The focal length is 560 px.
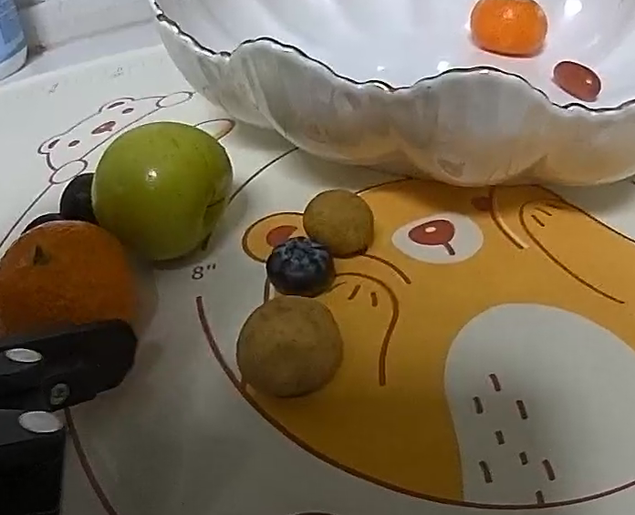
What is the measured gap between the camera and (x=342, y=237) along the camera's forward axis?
18.4 centimetres

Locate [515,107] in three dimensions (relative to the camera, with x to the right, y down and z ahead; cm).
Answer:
(5.3, -4.4, 14.6)

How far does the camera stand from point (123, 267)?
0.518 feet

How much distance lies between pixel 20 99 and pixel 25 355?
325 mm

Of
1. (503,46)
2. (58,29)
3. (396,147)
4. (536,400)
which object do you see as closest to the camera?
(536,400)

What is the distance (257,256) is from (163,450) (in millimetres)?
79

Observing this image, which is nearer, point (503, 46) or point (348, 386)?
point (348, 386)

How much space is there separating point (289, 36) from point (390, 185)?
151 millimetres

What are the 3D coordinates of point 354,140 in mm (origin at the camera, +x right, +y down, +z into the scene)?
(12, -39, 184)

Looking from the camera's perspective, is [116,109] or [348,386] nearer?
[348,386]

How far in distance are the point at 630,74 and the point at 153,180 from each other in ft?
0.86

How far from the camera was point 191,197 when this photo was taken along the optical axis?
0.17 m

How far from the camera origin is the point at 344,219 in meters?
0.18

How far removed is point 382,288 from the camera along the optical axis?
0.18m

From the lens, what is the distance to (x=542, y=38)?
30.4 cm

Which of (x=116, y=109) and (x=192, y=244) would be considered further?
(x=116, y=109)

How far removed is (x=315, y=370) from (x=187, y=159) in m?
0.08

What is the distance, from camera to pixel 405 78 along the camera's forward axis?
0.29m

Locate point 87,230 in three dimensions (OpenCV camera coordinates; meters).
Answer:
(-0.067, -0.010, 0.155)

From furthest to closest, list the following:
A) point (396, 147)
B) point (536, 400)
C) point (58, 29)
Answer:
point (58, 29)
point (396, 147)
point (536, 400)

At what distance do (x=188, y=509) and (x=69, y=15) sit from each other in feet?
1.50

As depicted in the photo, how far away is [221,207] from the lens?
0.622ft

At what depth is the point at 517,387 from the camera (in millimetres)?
149
